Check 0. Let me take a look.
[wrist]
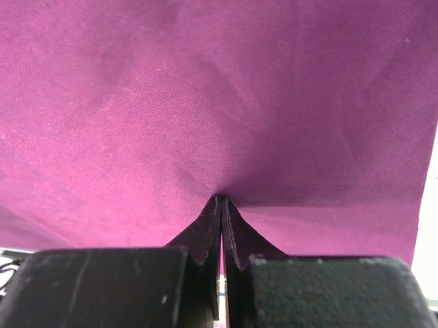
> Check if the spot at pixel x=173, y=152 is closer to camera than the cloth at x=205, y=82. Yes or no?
no
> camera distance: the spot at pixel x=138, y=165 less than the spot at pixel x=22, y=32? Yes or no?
no
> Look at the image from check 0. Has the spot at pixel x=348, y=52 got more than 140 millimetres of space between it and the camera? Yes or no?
no
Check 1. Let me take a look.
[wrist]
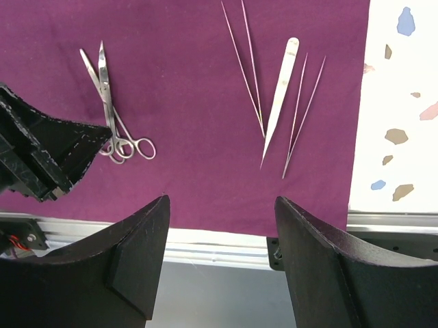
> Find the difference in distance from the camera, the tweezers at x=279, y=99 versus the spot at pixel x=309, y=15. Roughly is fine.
37 millimetres
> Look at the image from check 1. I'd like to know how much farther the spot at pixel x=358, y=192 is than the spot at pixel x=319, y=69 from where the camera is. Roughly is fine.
55 millimetres
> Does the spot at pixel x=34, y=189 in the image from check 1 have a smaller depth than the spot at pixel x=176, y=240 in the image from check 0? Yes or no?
no
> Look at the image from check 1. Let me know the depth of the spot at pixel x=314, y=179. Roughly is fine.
299 millimetres
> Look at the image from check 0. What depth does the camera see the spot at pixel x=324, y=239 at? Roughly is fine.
160 millimetres
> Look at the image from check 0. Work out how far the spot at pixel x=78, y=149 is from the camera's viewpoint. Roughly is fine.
141 millimetres
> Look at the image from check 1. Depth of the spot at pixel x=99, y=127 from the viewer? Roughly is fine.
272 millimetres
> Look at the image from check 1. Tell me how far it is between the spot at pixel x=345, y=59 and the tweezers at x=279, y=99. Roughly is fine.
65 millimetres
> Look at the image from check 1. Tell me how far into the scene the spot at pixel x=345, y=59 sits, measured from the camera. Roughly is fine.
233 millimetres
